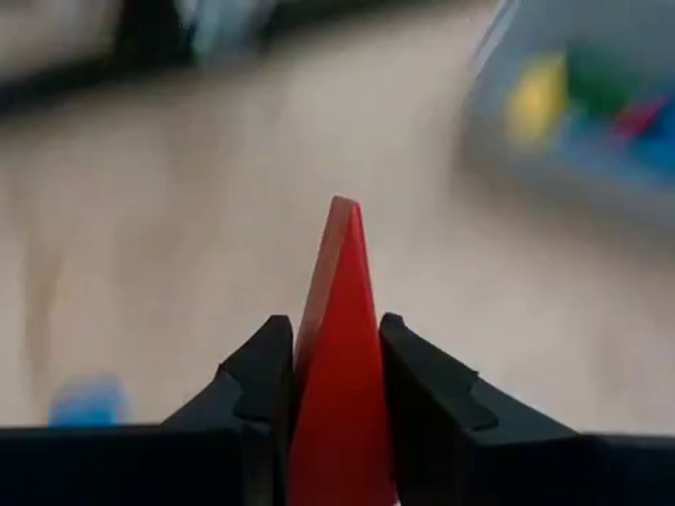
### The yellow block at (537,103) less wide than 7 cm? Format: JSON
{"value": true}

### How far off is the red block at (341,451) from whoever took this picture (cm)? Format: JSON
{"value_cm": 8.0}

